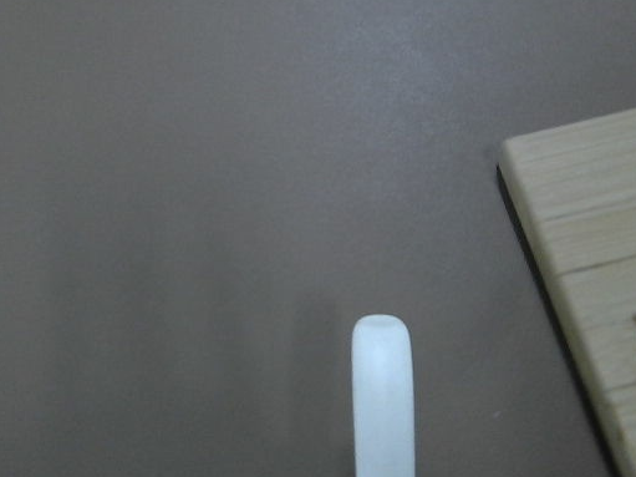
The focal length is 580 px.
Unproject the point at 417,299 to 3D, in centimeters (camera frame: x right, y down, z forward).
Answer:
(4.3, 2.6, 24.8)

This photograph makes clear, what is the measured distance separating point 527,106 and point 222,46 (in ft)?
0.531

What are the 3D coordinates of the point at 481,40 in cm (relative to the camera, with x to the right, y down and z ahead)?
(8.5, -10.4, 29.7)

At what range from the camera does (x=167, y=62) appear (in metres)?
0.309

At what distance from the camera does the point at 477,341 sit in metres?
0.239

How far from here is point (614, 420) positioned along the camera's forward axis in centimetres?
20.1

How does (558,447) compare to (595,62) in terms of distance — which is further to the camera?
(595,62)

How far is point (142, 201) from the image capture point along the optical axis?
0.279m

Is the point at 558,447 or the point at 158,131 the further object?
the point at 158,131

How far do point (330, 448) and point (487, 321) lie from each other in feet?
0.273

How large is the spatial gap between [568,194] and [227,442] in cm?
17.1

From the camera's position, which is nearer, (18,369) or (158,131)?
(18,369)

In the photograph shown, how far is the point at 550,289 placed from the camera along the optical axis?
0.748ft

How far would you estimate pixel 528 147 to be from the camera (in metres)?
0.244

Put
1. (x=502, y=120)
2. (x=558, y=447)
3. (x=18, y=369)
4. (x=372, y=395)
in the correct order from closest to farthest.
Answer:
(x=372, y=395)
(x=558, y=447)
(x=18, y=369)
(x=502, y=120)

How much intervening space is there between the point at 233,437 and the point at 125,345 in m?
0.063

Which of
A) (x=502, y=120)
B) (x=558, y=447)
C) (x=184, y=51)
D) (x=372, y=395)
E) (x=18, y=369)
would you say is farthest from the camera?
(x=184, y=51)

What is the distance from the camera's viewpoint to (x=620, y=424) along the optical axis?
0.654 ft

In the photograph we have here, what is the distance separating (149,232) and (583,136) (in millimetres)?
199

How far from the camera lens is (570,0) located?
11.88 inches

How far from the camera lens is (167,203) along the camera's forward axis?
0.908 ft

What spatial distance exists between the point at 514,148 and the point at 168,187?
0.161 m

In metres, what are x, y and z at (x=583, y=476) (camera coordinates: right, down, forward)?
(0.101, 0.090, 0.217)
